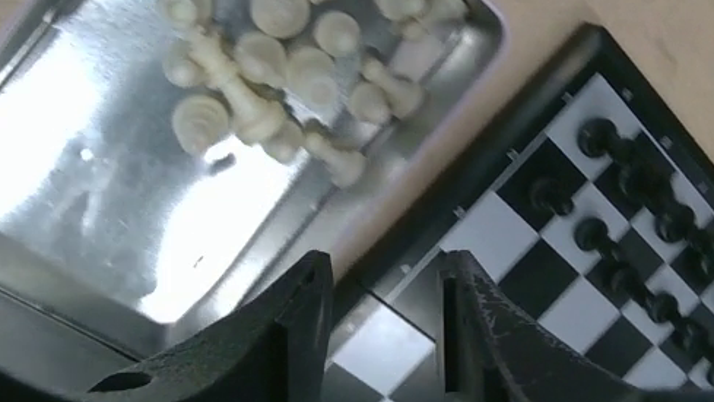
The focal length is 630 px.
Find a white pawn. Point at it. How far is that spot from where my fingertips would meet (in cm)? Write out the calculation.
Where the fingertips would meet: at (392, 264), depth ≈ 14.8 cm
White pawn: at (405, 94), depth ≈ 23.5 cm
Ahead = object depth - fingertip depth = 23.5 - 14.8 = 8.7 cm
Right of the fingertips ≈ 0.0 cm
Down from the fingertips ≈ -4.9 cm
Distance = sqrt(ahead^2 + right^2 + down^2) = sqrt(8.7^2 + 0.0^2 + (-4.9)^2) = 10.0 cm
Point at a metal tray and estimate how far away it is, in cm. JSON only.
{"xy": [126, 236], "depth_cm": 23.4}
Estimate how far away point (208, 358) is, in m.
0.082
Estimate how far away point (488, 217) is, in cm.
25.8
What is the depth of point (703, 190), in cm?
28.6
